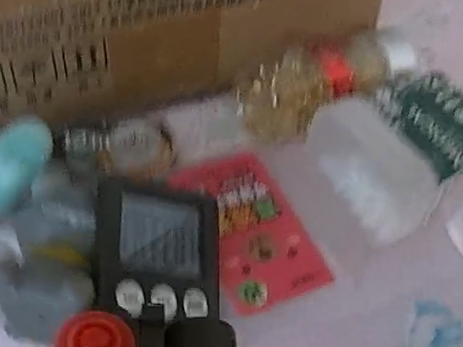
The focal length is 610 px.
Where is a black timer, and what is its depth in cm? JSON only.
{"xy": [156, 236], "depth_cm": 22.6}
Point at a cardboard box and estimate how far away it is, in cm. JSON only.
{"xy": [83, 23], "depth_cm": 25.3}
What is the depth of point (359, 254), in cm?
25.7
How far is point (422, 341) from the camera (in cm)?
23.1
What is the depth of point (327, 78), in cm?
26.8
